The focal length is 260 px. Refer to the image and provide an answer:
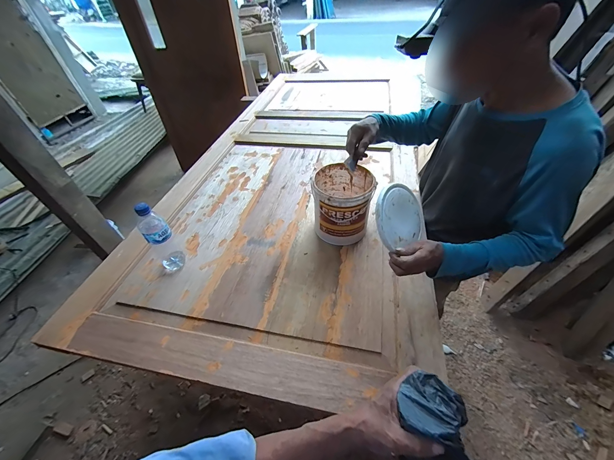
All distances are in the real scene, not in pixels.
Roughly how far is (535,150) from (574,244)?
4.020 ft

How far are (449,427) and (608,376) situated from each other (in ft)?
5.505

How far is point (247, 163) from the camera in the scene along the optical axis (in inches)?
47.73

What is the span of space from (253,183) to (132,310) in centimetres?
62.8

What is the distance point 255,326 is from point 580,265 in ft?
5.505

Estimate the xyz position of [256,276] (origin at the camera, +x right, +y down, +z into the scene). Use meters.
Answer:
(-0.148, 0.139, 0.763)

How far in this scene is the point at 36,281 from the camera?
66.60 inches

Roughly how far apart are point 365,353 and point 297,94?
179.0cm

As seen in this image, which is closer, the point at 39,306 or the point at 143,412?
the point at 143,412

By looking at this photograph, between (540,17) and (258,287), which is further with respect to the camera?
(258,287)

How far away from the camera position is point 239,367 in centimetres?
58.7

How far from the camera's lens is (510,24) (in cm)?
43.4

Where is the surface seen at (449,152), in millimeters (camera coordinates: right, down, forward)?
(384, -208, 697)

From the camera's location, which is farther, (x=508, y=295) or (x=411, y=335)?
(x=508, y=295)

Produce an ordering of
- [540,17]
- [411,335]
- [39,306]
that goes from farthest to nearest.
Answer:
[39,306] > [411,335] > [540,17]

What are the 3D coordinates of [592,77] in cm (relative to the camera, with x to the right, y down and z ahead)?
(135.9, -72.8, 123.1)

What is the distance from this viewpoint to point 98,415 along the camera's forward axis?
126.9 cm

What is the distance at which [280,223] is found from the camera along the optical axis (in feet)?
2.991

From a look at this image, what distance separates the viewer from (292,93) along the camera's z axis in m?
1.859

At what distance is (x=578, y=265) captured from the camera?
1.278 m

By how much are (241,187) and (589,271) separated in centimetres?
175.0

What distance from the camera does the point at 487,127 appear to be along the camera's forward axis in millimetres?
574

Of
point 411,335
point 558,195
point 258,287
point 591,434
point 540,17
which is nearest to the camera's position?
point 540,17
